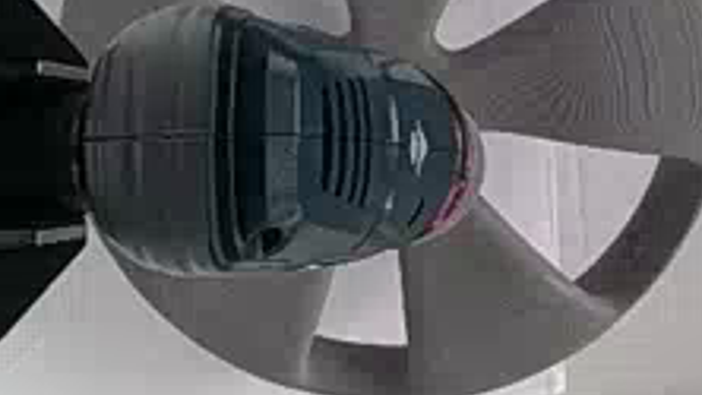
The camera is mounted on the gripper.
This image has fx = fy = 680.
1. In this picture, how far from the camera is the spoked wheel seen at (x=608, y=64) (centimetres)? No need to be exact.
approximately 27 centimetres
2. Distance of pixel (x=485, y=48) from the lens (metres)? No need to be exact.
approximately 0.29 metres
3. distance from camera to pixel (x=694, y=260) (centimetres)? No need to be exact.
approximately 113 centimetres
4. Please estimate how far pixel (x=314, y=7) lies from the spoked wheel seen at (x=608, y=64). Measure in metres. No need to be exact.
approximately 0.17 metres
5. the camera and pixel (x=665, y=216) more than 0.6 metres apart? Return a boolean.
false
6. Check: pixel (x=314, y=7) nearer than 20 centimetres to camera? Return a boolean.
false
